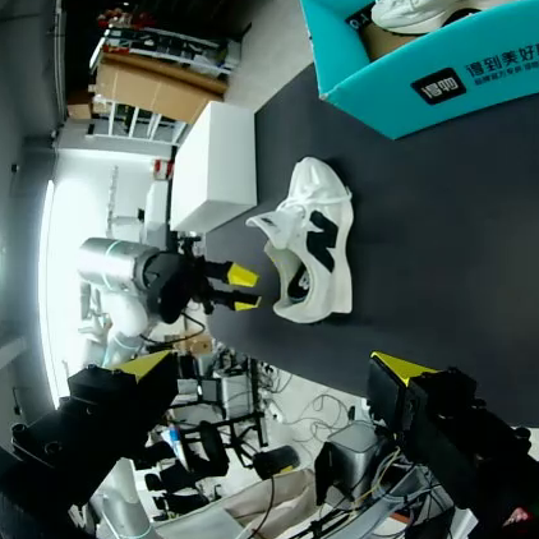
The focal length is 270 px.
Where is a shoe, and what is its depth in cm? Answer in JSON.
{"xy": [307, 229], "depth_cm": 41.2}
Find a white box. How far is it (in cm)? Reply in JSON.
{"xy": [213, 174], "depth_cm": 62.4}
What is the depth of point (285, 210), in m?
0.43
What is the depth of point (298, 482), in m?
1.22
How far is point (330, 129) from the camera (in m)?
0.48
